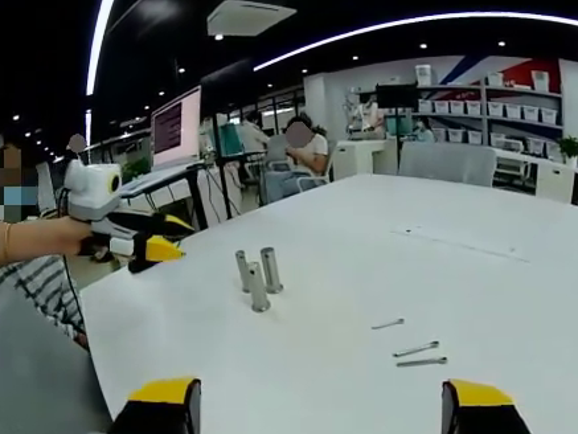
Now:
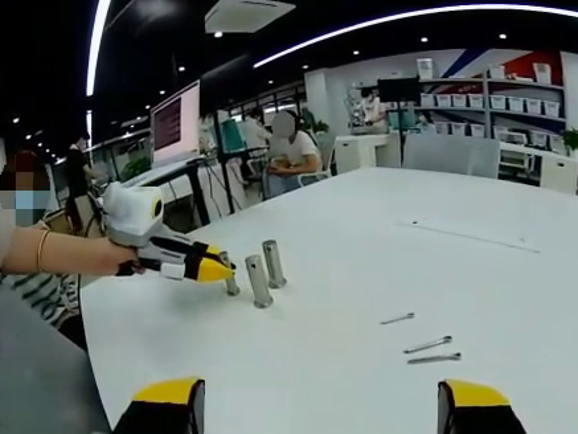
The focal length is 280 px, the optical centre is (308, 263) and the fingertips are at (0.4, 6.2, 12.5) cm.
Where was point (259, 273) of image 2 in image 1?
[258, 279]
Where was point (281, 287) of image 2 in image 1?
[278, 292]
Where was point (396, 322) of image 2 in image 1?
[386, 328]
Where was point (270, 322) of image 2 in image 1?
[267, 325]
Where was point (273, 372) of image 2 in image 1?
[270, 372]
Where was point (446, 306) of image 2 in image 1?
[435, 312]
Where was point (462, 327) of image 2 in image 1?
[450, 332]
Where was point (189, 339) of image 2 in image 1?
[190, 341]
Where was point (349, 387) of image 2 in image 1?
[343, 387]
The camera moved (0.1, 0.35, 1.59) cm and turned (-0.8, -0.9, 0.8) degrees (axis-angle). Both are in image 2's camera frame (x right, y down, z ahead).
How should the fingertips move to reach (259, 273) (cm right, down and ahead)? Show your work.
Same point in image 1: (258, 279)
Lens distortion: small
With the camera's turn undone = (258, 279) rotated by (0.8, 0.9, -0.8) degrees = (263, 276)
Disparity in x = 263 - 259 = 4 px, too small to triangulate
Depth ≈ 33.1 cm
Right of the camera = (x - centre x) · depth / focal length = (259 - 308) · 33.1 / 280 = -5.8 cm
Down from the camera = (y - centre y) · depth / focal length = (273 - 263) · 33.1 / 280 = 1.2 cm
Offset = (right, down, depth) - fingertips = (-5.8, 1.2, 33.1) - (0.4, 6.2, 12.5) = (-6.2, -5.0, 20.6) cm
Would closing now pinch that exact spot? no
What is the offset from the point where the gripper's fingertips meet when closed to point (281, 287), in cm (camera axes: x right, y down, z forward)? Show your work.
Same point in image 1: (278, 292)
Lens distortion: small
With the camera's turn undone = (278, 292) rotated by (0.8, 0.9, -0.8) degrees = (283, 288)
Disparity in x = 283 - 281 = 2 px, too small to triangulate
Depth ≈ 38.7 cm
Right of the camera = (x - centre x) · depth / focal length = (281 - 308) · 38.7 / 280 = -3.7 cm
Down from the camera = (y - centre y) · depth / focal length = (287 - 263) · 38.7 / 280 = 3.3 cm
Offset = (right, down, depth) - fingertips = (-3.7, 3.3, 38.7) - (0.4, 6.2, 12.5) = (-4.1, -2.9, 26.2) cm
Would closing now pinch that exact spot? no
